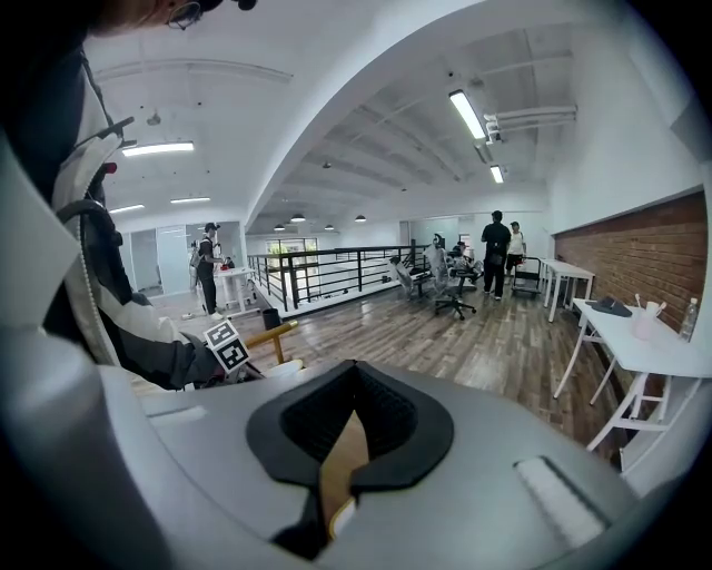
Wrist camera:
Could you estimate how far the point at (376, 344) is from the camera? 1.76m
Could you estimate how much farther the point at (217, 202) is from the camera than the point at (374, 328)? 2.33m
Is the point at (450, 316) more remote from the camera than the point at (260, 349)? yep
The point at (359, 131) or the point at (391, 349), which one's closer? the point at (391, 349)
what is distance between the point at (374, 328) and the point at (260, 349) 1.40m
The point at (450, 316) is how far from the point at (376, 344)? 1.29m
